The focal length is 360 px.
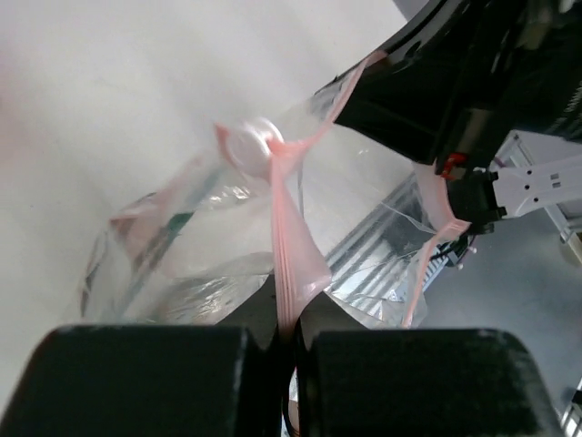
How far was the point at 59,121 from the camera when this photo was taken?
41.9 centimetres

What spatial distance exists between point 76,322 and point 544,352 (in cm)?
76.9

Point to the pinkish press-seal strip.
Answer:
[293, 238]

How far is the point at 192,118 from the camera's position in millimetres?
480

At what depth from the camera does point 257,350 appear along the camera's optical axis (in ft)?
0.137

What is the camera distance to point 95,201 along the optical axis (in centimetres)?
41.8

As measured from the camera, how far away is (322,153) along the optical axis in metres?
0.546

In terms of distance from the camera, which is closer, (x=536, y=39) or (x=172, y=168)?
(x=536, y=39)

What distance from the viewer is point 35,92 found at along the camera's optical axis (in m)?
0.415

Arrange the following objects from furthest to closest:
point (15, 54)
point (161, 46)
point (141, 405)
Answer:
point (161, 46) > point (15, 54) > point (141, 405)

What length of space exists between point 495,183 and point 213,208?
0.364 metres

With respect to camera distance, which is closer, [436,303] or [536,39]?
[536,39]

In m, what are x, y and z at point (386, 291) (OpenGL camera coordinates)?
(0.145, -0.115, -0.544)

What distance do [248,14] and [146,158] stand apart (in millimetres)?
281

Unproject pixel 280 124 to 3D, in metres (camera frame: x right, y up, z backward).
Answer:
(-0.017, 0.135, -0.516)

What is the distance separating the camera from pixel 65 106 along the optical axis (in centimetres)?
42.4

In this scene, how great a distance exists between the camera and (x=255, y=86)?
525 mm

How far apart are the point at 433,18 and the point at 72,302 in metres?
0.428
